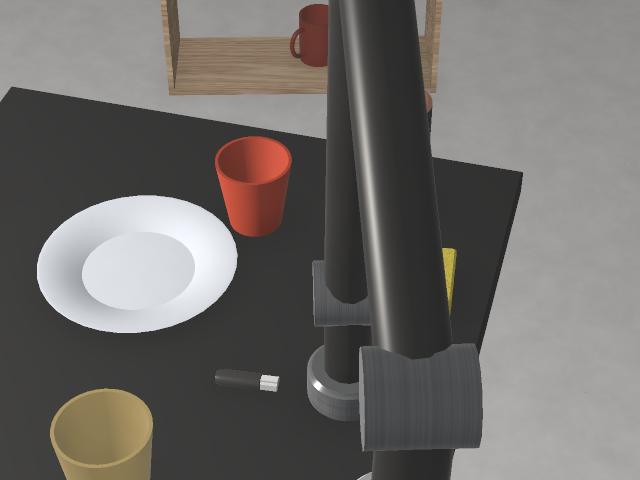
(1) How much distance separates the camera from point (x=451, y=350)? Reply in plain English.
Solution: Estimated at 0.69m.
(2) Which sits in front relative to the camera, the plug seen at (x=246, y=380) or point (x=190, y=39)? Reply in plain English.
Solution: That's the plug seen at (x=246, y=380).
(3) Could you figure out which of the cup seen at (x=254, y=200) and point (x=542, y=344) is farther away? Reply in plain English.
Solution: Probably point (x=542, y=344).
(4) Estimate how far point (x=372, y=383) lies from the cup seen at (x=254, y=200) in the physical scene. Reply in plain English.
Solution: It's about 0.65m.
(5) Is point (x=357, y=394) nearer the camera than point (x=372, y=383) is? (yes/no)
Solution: No
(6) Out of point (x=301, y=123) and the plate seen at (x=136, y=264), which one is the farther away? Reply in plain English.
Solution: Point (x=301, y=123) is the more distant one.
